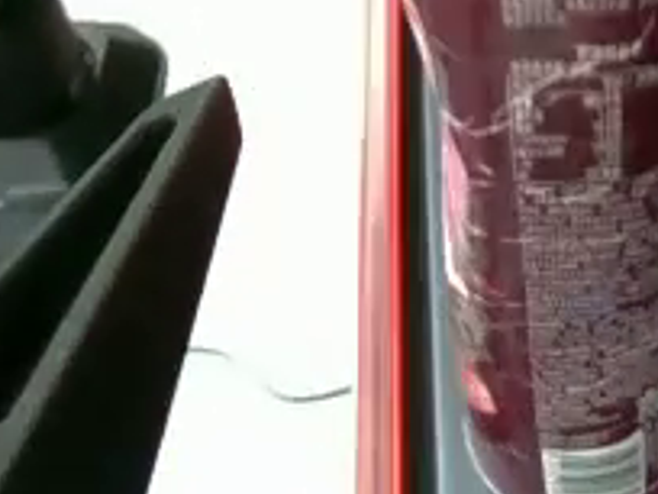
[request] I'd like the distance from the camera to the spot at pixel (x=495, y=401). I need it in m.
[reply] around 0.241 m
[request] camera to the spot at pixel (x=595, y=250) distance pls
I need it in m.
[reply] around 0.190 m
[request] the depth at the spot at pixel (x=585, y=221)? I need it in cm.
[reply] around 18.4 cm
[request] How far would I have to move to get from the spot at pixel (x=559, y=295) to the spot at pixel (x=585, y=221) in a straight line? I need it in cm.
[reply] around 2.3 cm
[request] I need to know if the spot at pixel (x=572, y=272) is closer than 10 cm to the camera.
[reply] nope
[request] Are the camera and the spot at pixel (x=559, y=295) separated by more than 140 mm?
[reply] yep
